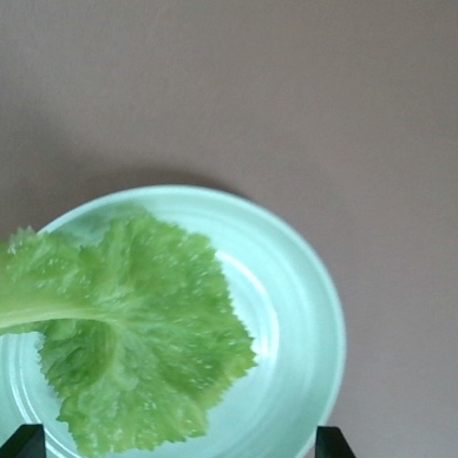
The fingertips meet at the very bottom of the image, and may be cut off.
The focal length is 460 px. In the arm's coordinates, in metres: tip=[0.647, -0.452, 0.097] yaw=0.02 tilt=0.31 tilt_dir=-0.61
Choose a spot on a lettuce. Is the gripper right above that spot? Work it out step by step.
Lettuce: pixel (146, 345)
Spot straight below the gripper: (150, 359)
Gap right in the picture: about -0.002 m
Gap up in the picture: about 0.008 m
Picture right, in the arm's axes = (cos(yaw), sin(yaw)) = (cos(0.02), sin(0.02)) = (1.000, 0.020)
Picture up, in the arm's axes = (-sin(yaw), cos(yaw)) = (-0.020, 1.000)
Move = gap right * picture right + gap up * picture up = -0.002 * (1.000, 0.020) + 0.008 * (-0.020, 1.000) = (-0.002, 0.008) m
Target = tip + move = (0.647, -0.452) + (-0.002, 0.008) = (0.645, -0.444) m
Length of the move = sqrt((-0.002)^2 + 0.008^2) = 0.008 m
Lined up (within 0.02 m)? 0.008 < 0.02, so yes
